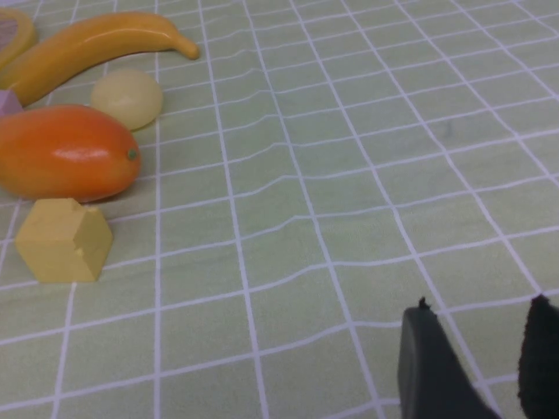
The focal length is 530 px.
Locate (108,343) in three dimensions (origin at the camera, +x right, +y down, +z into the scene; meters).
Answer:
(-0.089, 0.070, 0.273)

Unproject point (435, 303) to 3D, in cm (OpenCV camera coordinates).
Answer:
(7.8, 4.7, 26.5)

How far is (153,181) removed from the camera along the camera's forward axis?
0.37m

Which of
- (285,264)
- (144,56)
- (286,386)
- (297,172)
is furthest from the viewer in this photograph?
(144,56)

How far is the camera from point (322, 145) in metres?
0.38

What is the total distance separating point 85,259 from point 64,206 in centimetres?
3.4

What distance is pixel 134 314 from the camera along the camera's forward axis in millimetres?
285

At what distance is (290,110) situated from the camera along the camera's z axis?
414 mm

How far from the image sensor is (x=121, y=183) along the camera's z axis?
339mm

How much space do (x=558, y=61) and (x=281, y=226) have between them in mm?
264

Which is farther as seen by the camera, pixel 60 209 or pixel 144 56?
pixel 144 56

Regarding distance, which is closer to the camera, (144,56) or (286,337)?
(286,337)

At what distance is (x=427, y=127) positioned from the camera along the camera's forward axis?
37.5 centimetres

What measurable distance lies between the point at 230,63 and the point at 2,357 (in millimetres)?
315

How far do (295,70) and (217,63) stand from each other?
0.08m

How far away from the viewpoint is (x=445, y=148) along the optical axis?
355mm

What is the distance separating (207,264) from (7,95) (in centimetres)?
23.7

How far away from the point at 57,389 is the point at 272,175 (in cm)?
18.2

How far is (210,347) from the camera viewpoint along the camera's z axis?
0.862ft

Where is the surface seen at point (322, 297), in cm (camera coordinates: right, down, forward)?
(2.2, 4.6, 27.5)

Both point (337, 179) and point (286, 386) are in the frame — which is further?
point (337, 179)

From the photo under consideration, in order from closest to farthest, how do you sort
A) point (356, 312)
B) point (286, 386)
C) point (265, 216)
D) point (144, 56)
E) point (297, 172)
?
point (286, 386), point (356, 312), point (265, 216), point (297, 172), point (144, 56)

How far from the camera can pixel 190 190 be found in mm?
358
